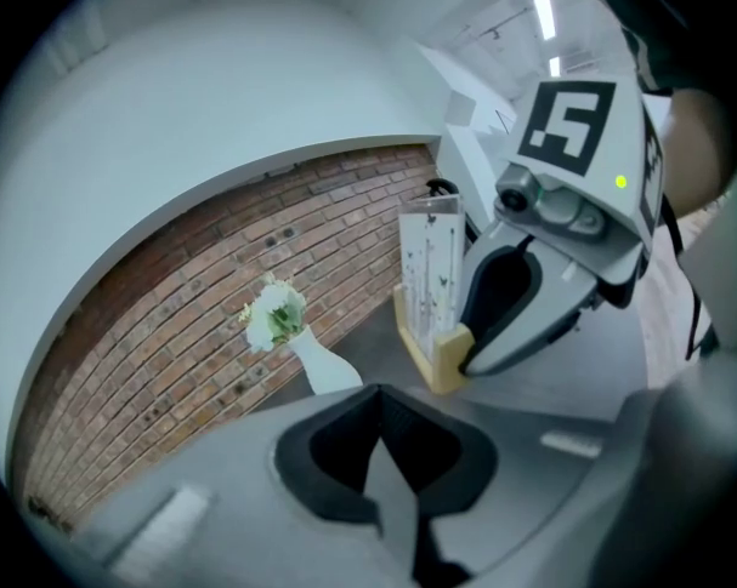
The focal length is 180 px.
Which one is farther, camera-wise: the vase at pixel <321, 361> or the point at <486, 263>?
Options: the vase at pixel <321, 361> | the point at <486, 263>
the vase at pixel <321, 361>

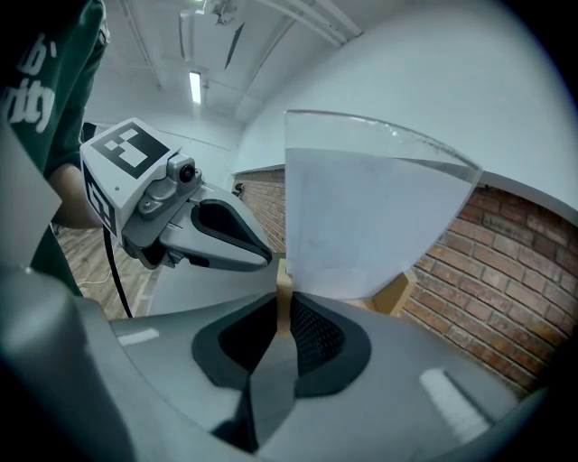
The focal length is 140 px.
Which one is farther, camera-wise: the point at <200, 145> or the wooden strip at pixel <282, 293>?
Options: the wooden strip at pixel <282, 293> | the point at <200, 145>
the point at <200, 145>

